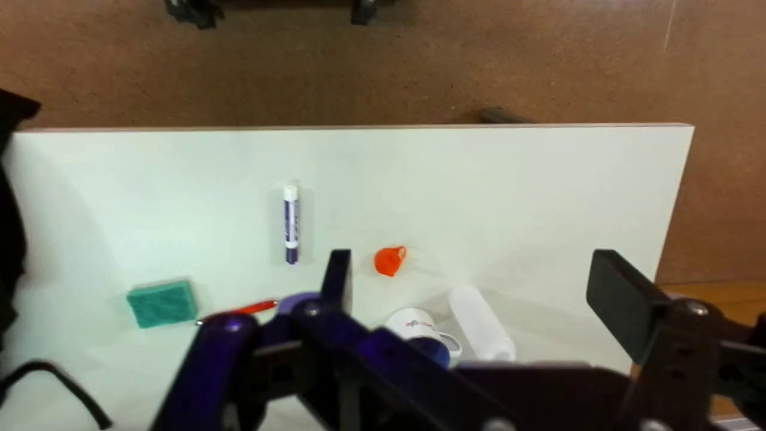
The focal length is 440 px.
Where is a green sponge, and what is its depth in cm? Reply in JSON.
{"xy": [161, 304], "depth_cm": 64.2}
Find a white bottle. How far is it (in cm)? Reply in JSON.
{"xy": [480, 324], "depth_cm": 61.2}
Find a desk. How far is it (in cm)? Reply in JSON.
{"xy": [508, 185], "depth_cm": 67.2}
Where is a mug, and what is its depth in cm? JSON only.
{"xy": [413, 323], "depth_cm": 67.9}
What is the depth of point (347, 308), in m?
0.137
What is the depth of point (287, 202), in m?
0.610
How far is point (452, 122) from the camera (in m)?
1.405
